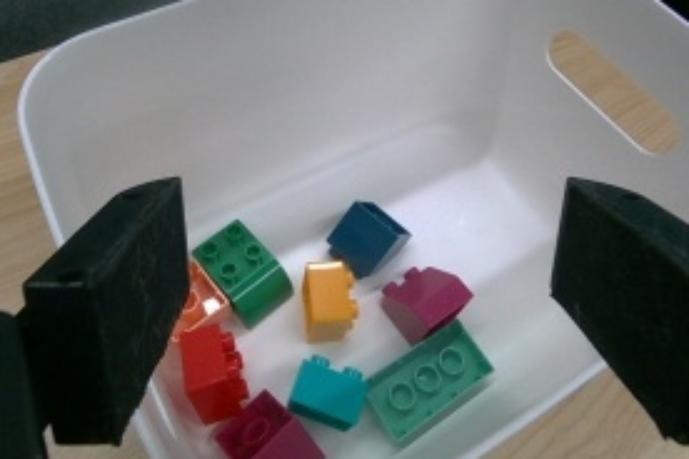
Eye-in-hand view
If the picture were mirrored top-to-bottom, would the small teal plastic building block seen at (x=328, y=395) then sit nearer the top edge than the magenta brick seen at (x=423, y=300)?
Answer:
Yes
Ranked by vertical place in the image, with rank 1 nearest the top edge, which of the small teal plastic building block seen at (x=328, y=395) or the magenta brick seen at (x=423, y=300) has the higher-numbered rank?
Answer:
The small teal plastic building block
